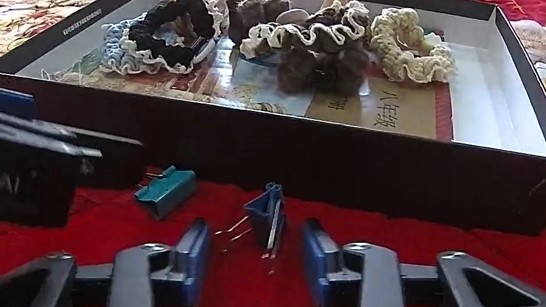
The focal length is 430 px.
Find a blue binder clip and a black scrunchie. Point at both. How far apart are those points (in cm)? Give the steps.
Blue binder clip: pixel (168, 188), depth ≈ 18.9 cm
Black scrunchie: pixel (143, 31), depth ≈ 28.7 cm
Offset in the image plane ≈ 10.1 cm
Depth offset = 28.7 − 18.9 = 9.8 cm
Distance = √(offset in the image plane² + depth offset²) = √(10.1² + 9.8²) = 14.1 cm
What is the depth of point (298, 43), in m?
0.237
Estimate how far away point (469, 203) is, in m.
0.162
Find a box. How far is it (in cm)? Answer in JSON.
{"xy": [496, 169], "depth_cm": 15.0}
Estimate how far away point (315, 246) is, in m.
0.110
